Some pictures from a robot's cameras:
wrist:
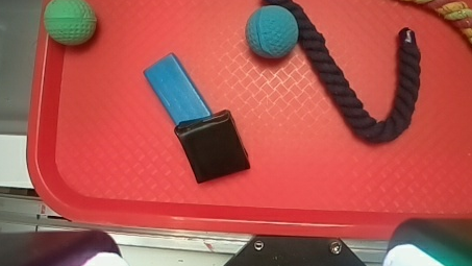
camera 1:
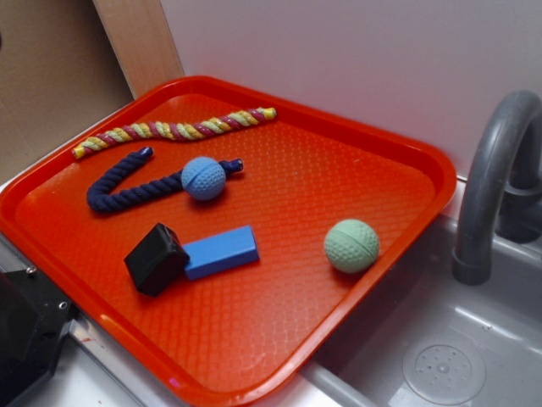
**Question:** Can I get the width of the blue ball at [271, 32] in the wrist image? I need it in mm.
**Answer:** 40 mm

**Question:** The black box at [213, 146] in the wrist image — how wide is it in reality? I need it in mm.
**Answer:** 43 mm

